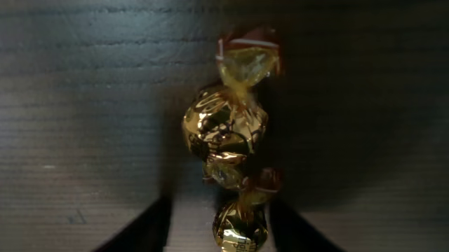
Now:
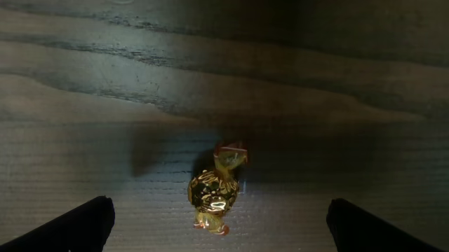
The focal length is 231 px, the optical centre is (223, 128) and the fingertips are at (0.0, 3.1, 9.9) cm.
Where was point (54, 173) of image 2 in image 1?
out of view
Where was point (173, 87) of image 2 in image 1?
out of view
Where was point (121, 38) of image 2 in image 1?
out of view
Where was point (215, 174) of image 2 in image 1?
[223, 97]
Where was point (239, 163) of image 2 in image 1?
[265, 73]
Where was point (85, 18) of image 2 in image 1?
out of view
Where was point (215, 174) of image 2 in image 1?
[224, 97]
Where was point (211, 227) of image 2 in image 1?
[228, 182]
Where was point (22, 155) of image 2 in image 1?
out of view
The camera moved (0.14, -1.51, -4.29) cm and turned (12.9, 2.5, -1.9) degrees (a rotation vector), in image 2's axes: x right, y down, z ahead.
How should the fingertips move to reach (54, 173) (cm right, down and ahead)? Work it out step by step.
Same point in image 1: out of view, so can't triangulate
Estimated depth ≈ 11.1 cm
Right of the camera = (x − centre x) × depth ÷ focal length = (54 − 223) × 11.1 ÷ 231 = -8.1 cm
Down from the camera = (y − centre y) × depth ÷ focal length = (173 − 128) × 11.1 ÷ 231 = 2.2 cm
Offset = (right, down, depth) − fingertips = (-8.1, 2.2, 11.1) − (0.0, 3.1, 9.9) = (-8.1, -0.9, 1.2) cm
If I closed now, would that point be between the fingertips? no
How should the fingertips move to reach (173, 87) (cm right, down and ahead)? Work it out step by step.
Same point in image 1: out of view, so can't triangulate
Estimated depth ≈ 9.7 cm
Right of the camera = (x − centre x) × depth ÷ focal length = (173 − 223) × 9.7 ÷ 231 = -2.1 cm
Down from the camera = (y − centre y) × depth ÷ focal length = (87 − 128) × 9.7 ÷ 231 = -1.7 cm
Offset = (right, down, depth) − fingertips = (-2.1, -1.7, 9.7) − (0.0, 3.1, 9.9) = (-2.1, -4.8, -0.2) cm
If I closed now, would that point be between the fingertips? no
